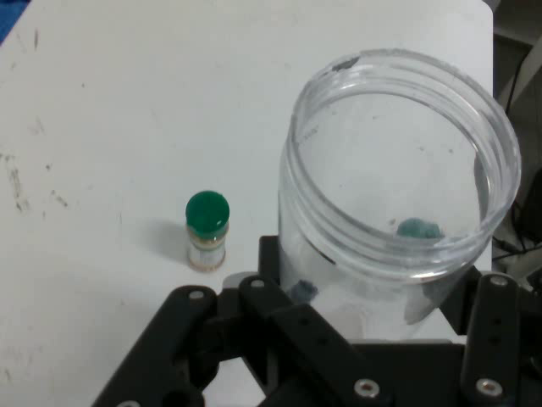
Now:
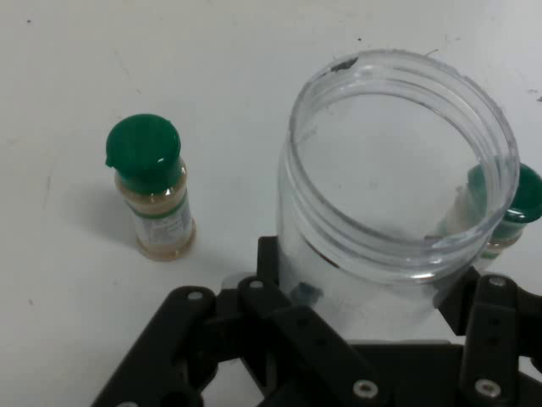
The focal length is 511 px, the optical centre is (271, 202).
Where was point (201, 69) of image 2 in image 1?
[219, 128]
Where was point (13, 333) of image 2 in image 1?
[111, 322]
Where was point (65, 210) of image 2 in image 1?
[135, 237]
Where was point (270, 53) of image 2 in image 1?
[268, 116]
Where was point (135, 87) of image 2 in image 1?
[172, 143]
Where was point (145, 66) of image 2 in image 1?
[178, 125]
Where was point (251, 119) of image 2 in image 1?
[257, 168]
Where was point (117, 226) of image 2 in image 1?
[171, 249]
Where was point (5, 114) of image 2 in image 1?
[81, 163]
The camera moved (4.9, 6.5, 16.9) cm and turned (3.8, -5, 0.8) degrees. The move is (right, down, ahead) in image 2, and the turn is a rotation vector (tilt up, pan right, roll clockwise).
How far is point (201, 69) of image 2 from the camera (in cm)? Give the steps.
Same point in image 1: (219, 128)
Lens distortion: small
Without the rotation = (219, 128) rotated by (-3.8, 5, -0.8) degrees = (263, 163)
Disparity in y = 163 − 69 = 94 px
Pixels from centre = 163 − 202 = -39 px
Depth = (focal length × move down − pixels from centre × move ahead) / disparity = (511 × 6.5 − (-39) × 16.9) / 94 = (3321.5 − (-659.1)) / 94 = 3980.6 / 94 = 42.3 cm
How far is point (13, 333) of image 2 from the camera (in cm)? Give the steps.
Same point in image 1: (111, 322)
Lens distortion: small
Without the rotation = (111, 322) rotated by (-3.8, 5, -0.8) degrees = (158, 357)
Disparity in x = 158 − 13 = 145 px
Pixels from centre = 158 − 271 = -113 px
Depth = (focal length × move right − pixels from centre × move ahead) / disparity = (511 × 4.9 − (-113) × 16.9) / 145 = (2503.9 − (-1909.7)) / 145 = 4413.6 / 145 = 30.4 cm
